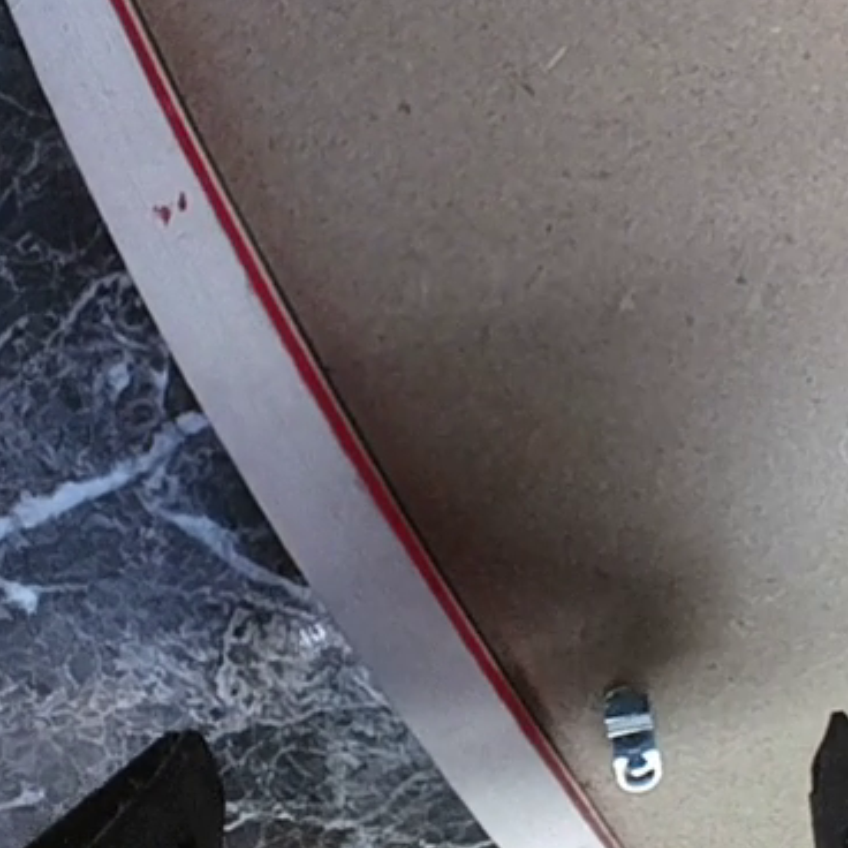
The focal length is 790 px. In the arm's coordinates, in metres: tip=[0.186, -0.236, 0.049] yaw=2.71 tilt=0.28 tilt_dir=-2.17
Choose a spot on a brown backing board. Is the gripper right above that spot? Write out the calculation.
Brown backing board: at (743, 190)
Going straight down, the gripper lands at: (511, 696)
Gap right in the image: about 0.035 m
Gap up in the image: about 0.074 m
Image right, in the arm's axes = (cos(yaw), sin(yaw)) = (cos(2.71), sin(2.71)) = (-0.908, 0.418)
Image up, in the arm's axes = (-sin(yaw), cos(yaw)) = (-0.418, -0.908)
Move = gap right * image right + gap up * image up = 0.035 * (-0.908, 0.418) + 0.074 * (-0.418, -0.908) = (-0.063, -0.053) m
New position = tip + move = (0.186, -0.236) + (-0.063, -0.053) = (0.123, -0.289) m
Distance to move = sqrt((-0.063)^2 + (-0.053)^2) = 0.082 m
Lined up (within 0.02 m)? 0.082 >= 0.02, so no
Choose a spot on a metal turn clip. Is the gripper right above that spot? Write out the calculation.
Metal turn clip: at (625, 708)
Going straight down, the gripper lands at: (511, 696)
Gap right in the image: about 0.019 m
Gap up in the image: about -0.008 m
Image right, in the arm's axes = (cos(yaw), sin(yaw)) = (cos(2.71), sin(2.71)) = (-0.908, 0.418)
Image up, in the arm's axes = (-sin(yaw), cos(yaw)) = (-0.418, -0.908)
Move = gap right * image right + gap up * image up = 0.019 * (-0.908, 0.418) + (-0.008) * (-0.418, -0.908) = (-0.014, 0.015) m
New position = tip + move = (0.186, -0.236) + (-0.014, 0.015) = (0.172, -0.221) m
Distance to move = sqrt((-0.014)^2 + 0.015^2) = 0.021 m
Lined up (within 0.02 m)? 0.021 >= 0.02, so no
